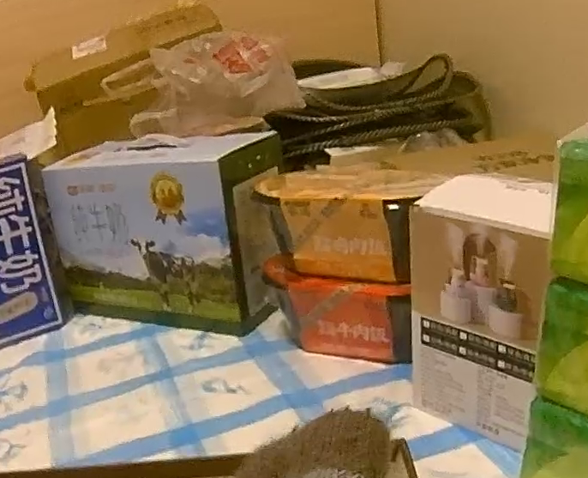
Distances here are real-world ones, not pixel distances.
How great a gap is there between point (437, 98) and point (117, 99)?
2.082ft

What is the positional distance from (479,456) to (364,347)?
0.18 meters

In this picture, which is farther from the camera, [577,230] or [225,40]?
[225,40]

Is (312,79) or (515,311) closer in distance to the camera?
(515,311)

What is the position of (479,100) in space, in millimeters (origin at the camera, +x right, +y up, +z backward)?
(391, 309, -1326)

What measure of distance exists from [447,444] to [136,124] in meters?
0.88

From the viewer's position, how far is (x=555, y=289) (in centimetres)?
36.8

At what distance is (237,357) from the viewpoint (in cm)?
65.4

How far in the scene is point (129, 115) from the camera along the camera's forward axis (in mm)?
1185

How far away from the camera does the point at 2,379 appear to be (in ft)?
2.19

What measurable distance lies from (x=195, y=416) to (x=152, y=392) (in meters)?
0.07

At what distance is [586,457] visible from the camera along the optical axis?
1.191 ft

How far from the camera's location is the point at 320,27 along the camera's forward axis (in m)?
1.65

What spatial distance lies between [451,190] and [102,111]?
0.88 metres

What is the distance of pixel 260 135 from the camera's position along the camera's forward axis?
0.72 meters

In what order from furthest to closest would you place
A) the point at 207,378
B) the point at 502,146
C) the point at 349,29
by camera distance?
1. the point at 349,29
2. the point at 502,146
3. the point at 207,378

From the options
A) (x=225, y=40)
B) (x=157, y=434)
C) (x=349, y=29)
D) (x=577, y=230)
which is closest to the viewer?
(x=577, y=230)

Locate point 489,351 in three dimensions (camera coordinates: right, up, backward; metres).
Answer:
(0.146, -0.081, -0.456)

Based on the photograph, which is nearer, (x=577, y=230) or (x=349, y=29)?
(x=577, y=230)

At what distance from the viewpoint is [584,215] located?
0.34 meters

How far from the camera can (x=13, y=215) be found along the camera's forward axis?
734 millimetres

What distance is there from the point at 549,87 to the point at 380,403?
87.0 centimetres

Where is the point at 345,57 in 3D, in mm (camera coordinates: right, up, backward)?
(132, 500, -1699)
